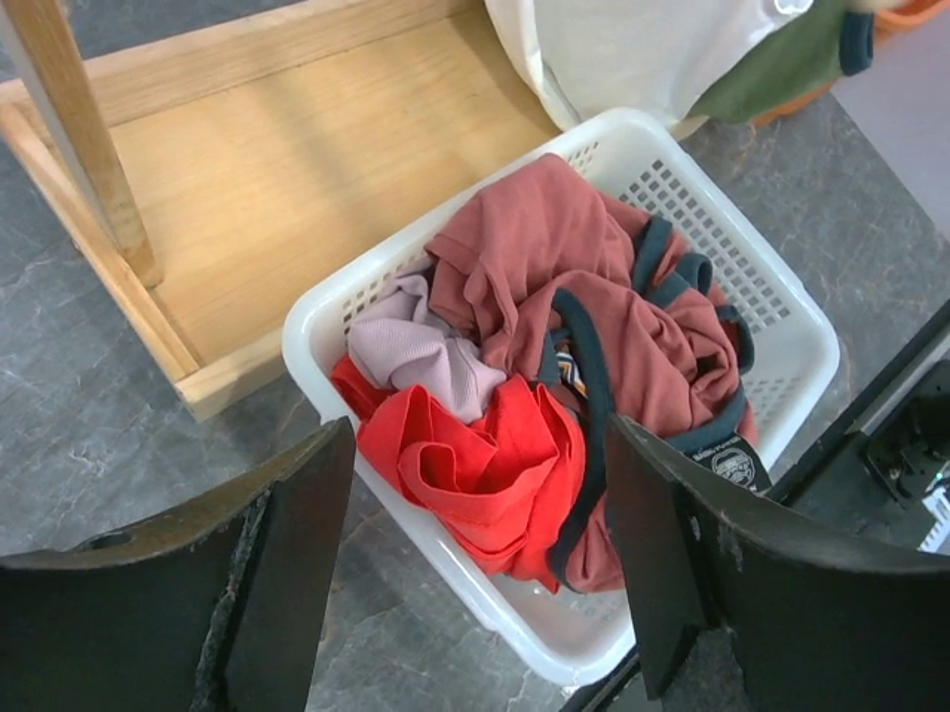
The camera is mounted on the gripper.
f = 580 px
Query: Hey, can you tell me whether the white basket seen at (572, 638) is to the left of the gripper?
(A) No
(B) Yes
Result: A
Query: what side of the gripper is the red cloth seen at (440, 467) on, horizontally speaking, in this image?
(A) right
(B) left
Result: B
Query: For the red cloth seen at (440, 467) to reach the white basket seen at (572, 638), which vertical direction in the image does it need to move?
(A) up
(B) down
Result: B
